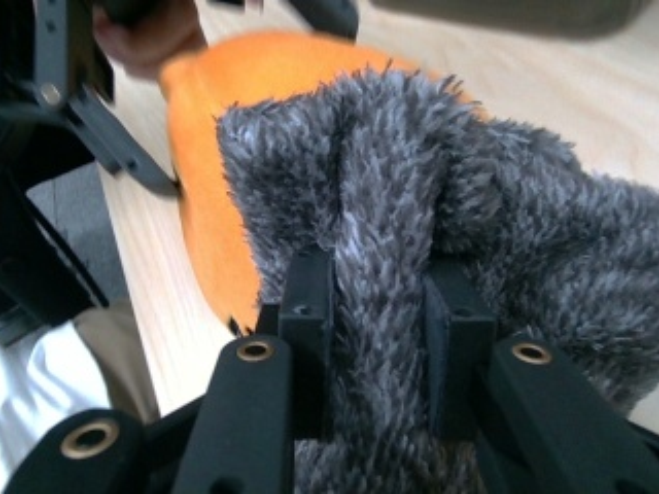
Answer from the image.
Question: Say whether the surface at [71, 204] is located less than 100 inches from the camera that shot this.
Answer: Yes

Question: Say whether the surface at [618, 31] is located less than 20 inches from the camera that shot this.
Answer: Yes

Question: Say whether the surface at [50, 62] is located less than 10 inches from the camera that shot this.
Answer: Yes

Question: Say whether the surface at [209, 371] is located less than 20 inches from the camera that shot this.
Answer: Yes

